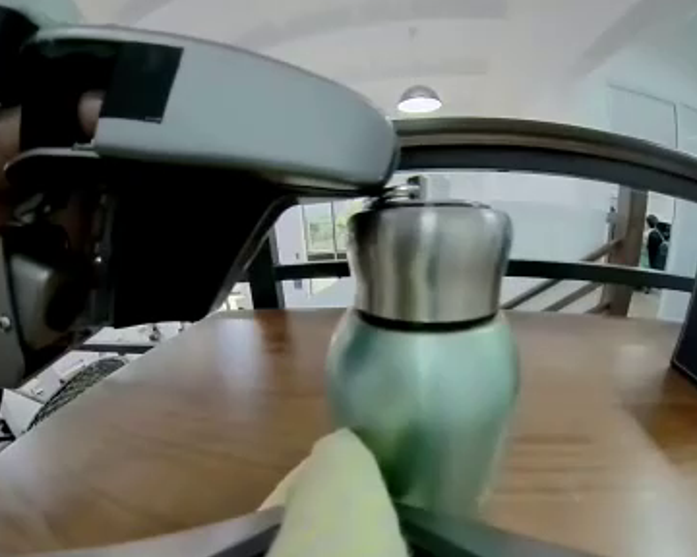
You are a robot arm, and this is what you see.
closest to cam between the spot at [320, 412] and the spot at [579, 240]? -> The spot at [320, 412].
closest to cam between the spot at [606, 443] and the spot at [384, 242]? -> The spot at [384, 242].
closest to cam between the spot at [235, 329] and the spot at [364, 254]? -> The spot at [364, 254].
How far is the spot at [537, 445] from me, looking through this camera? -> 14.4 centimetres.
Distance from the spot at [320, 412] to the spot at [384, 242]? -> 16.7 centimetres.
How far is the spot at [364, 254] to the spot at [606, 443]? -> 20.0 centimetres.
